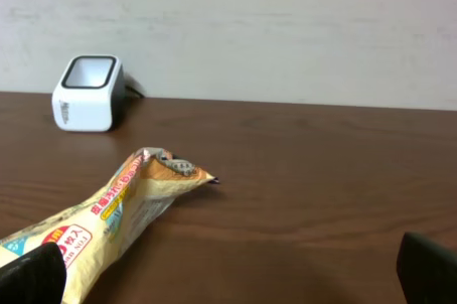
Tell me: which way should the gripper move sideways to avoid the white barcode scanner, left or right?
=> Right
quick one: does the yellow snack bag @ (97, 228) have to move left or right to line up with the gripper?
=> Right
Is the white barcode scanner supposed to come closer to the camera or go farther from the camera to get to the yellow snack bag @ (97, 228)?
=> Closer
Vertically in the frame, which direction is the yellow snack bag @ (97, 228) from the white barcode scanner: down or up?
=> Down
